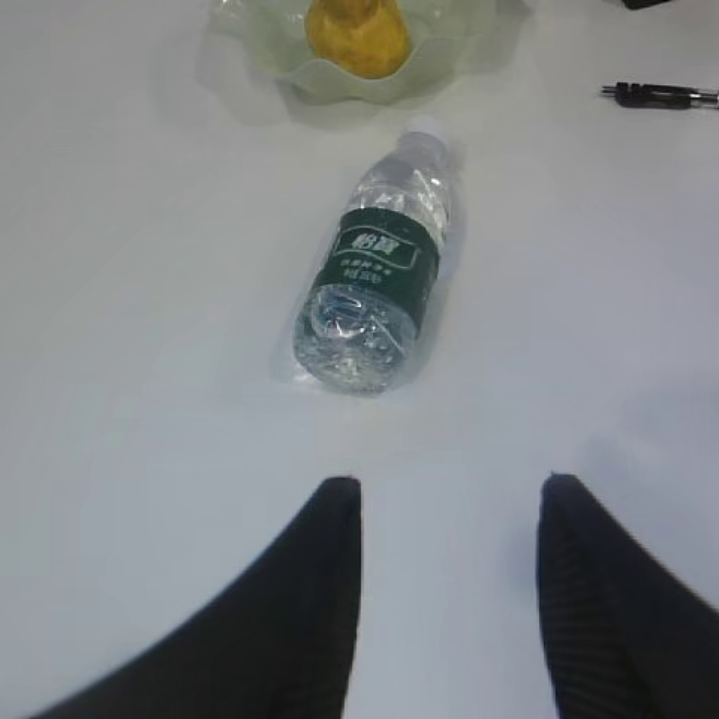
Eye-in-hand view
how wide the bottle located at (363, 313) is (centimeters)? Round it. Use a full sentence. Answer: The bottle located at (363, 313) is roughly 6 centimetres across.
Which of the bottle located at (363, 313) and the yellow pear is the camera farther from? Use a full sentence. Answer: As for the bottle located at (363, 313) and the yellow pear, the farther away is the yellow pear.
